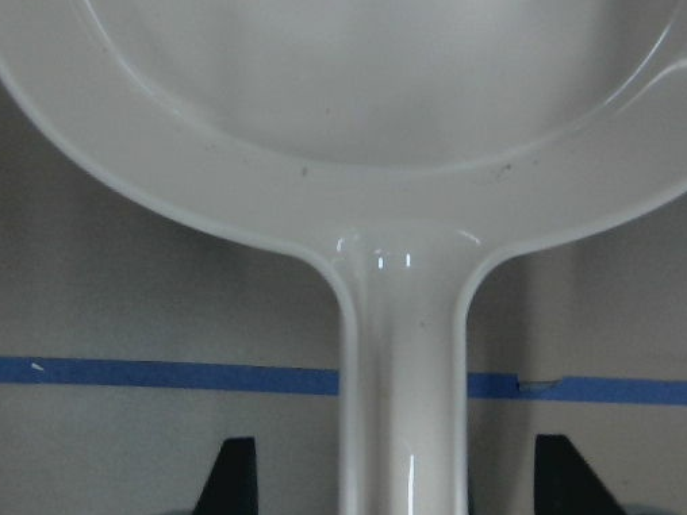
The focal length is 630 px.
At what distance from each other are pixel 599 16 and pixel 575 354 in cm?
11.5

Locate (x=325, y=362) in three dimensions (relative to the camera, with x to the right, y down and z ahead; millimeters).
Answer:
(-7, 38, 225)

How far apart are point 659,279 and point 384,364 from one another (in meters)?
0.124

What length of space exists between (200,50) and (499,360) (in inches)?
5.77

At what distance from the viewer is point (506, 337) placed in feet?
0.733

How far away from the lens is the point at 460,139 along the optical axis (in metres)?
0.204

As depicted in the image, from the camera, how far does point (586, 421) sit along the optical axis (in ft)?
0.760

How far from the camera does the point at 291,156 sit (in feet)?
0.672

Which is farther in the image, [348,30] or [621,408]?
[621,408]

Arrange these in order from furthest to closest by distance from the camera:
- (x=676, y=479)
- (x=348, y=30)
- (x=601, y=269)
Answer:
1. (x=676, y=479)
2. (x=601, y=269)
3. (x=348, y=30)

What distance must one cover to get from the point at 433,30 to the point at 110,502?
205 mm

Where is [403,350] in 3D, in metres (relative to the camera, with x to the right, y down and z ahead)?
(0.014, 0.022, 0.149)

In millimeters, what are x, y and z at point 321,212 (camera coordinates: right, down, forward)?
(-6, -13, 182)

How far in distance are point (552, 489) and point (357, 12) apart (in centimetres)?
14.5

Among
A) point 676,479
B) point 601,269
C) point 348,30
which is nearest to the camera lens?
point 348,30

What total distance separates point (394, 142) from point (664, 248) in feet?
0.332

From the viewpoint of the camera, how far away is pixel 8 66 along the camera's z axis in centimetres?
17.2

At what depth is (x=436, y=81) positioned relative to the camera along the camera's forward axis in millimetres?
199

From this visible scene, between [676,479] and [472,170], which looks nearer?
[472,170]

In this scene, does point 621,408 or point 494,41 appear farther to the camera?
point 621,408

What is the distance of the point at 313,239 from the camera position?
0.166 m

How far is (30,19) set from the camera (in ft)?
0.585

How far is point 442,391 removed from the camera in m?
0.150
